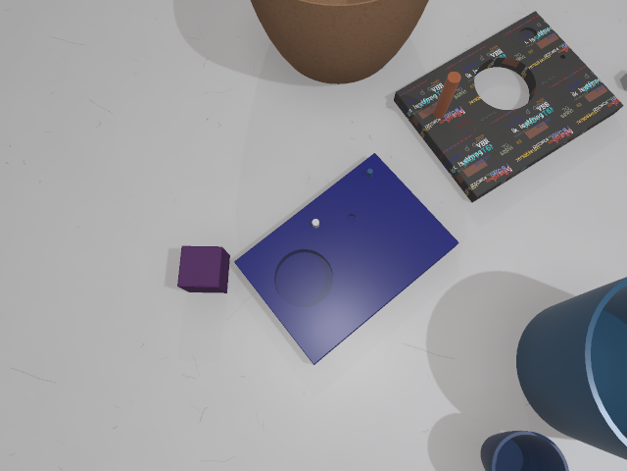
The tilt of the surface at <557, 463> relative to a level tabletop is 83°.
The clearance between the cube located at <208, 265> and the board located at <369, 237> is 6 millimetres.
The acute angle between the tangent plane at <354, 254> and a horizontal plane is 0°.
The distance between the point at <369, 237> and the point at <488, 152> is 124 millimetres.
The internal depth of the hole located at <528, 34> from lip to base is 4 millimetres.
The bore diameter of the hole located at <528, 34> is 16 millimetres.
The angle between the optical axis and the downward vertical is 16°.
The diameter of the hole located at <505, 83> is 52 millimetres.
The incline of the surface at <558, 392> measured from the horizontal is 87°.
